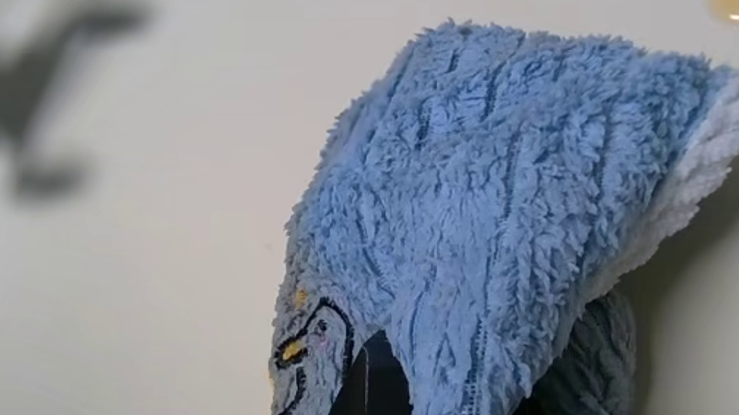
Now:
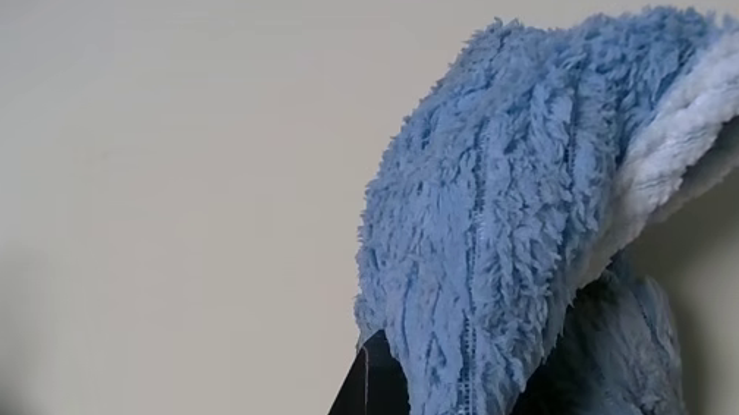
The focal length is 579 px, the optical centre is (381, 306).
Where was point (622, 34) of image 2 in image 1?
moved
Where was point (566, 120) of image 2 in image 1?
moved
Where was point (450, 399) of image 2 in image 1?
moved
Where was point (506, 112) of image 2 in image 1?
moved
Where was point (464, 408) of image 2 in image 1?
moved
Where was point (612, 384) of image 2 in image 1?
moved
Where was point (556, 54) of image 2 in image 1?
moved
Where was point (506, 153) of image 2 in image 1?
moved
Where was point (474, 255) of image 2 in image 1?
moved
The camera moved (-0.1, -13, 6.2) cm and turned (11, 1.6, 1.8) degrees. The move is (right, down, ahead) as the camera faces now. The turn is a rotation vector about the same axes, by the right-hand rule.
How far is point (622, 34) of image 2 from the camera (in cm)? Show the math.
Same point in image 1: it moved, so can't triangulate
Depth ≈ 9.3 cm
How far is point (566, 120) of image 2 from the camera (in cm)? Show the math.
Same point in image 1: it moved, so can't triangulate
Depth ≈ 8.8 cm
